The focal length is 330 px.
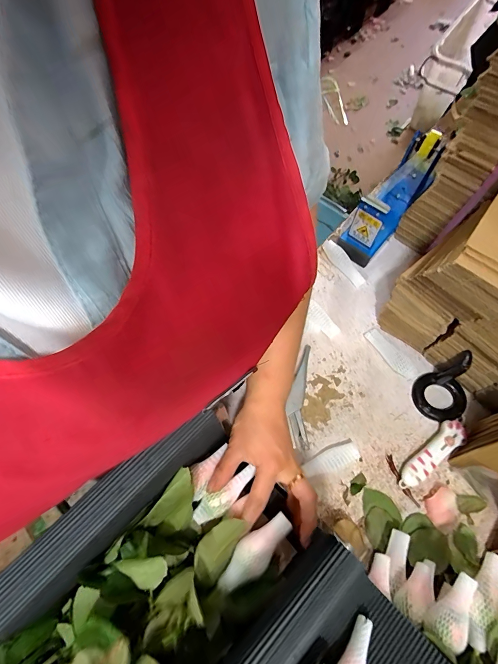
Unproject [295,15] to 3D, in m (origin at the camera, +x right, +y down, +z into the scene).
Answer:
(0.022, -0.148, 0.156)

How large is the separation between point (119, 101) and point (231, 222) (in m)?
0.062

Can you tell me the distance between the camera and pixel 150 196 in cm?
13.3

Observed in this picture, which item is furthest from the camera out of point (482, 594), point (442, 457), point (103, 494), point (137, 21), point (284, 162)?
point (442, 457)

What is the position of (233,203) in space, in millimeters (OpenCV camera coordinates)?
(-7, -60, 156)

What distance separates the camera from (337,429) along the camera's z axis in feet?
1.517

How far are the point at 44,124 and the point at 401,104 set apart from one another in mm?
2710

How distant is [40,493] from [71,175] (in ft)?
0.466

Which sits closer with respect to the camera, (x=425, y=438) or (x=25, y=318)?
(x=25, y=318)

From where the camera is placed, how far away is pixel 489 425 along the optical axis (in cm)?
42.5

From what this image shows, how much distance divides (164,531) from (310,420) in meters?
0.228

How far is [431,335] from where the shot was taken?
0.455m

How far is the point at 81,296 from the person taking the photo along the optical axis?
12.6cm

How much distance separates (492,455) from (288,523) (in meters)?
0.261

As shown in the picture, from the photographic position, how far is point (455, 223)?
0.480 m

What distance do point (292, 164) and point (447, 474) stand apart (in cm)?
44.9

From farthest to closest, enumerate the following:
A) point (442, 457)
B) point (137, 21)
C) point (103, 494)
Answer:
point (442, 457) > point (103, 494) > point (137, 21)

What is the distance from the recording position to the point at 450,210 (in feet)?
1.553

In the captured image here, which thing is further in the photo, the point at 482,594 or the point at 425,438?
the point at 425,438

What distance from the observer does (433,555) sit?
38.9 cm

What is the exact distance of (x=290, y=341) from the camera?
0.371m

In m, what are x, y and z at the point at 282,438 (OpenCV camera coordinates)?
(0.035, 0.113, 0.353)

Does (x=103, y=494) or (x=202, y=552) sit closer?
(x=103, y=494)
